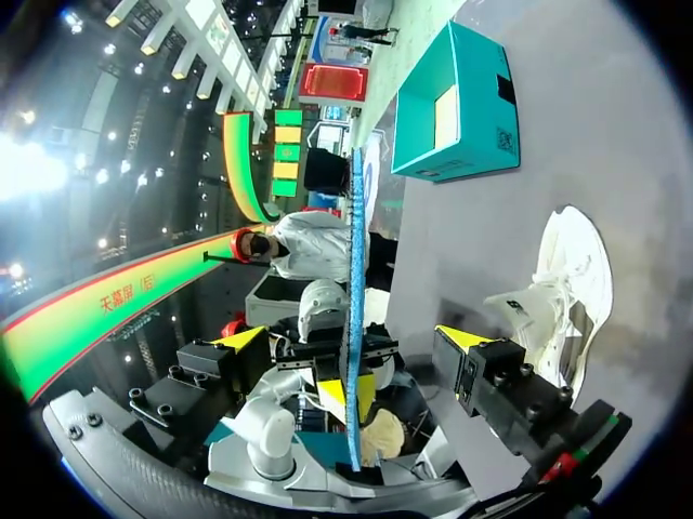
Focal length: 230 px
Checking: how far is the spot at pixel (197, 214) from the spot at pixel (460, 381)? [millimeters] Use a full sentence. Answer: A straight line from the spot at pixel (197, 214) to the spot at pixel (460, 381) would be 7384 mm long.
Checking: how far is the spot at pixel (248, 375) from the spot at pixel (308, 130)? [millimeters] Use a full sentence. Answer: A straight line from the spot at pixel (248, 375) to the spot at pixel (308, 130) would be 8009 mm long.
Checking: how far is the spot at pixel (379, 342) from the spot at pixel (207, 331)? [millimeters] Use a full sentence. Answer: A straight line from the spot at pixel (379, 342) to the spot at pixel (207, 331) would be 7862 mm long.
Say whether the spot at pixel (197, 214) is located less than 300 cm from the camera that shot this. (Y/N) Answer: N
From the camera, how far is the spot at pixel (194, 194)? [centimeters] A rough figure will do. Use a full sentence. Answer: From the viewpoint of this photo, the spot at pixel (194, 194) is 537 cm away.
